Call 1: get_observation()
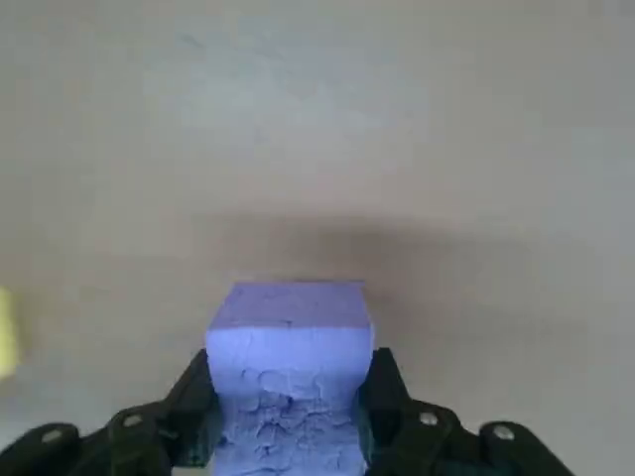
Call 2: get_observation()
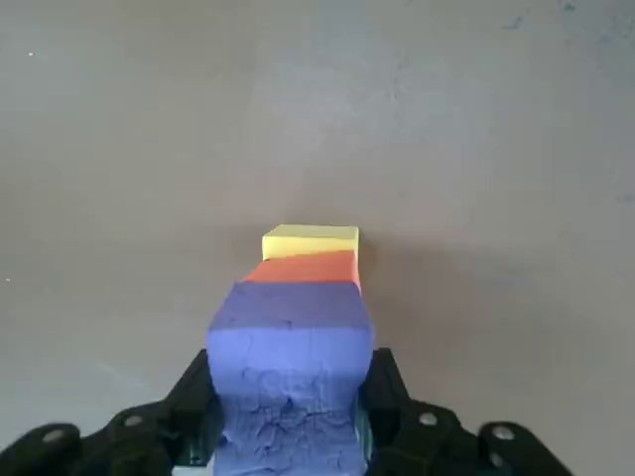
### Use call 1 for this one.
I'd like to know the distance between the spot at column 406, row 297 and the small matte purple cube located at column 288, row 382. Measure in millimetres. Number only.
140

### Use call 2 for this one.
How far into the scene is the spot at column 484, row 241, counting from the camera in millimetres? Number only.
290

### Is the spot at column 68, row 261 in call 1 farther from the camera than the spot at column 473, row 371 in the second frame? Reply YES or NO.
NO

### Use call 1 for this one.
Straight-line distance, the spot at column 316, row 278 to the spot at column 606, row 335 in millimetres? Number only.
187

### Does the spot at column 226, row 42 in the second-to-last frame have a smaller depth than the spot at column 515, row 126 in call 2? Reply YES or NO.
YES

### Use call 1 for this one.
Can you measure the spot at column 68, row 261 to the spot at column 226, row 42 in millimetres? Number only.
171

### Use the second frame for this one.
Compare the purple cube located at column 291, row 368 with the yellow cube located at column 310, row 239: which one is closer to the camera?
purple cube

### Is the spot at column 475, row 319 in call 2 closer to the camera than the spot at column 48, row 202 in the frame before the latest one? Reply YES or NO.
NO

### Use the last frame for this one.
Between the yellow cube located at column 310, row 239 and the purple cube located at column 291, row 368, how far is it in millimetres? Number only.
139

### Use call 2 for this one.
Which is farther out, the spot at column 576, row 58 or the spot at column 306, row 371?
spot at column 576, row 58

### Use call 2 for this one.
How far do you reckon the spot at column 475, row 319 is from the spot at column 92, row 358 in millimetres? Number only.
339

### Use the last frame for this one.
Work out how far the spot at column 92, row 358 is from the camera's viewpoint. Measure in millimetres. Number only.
350

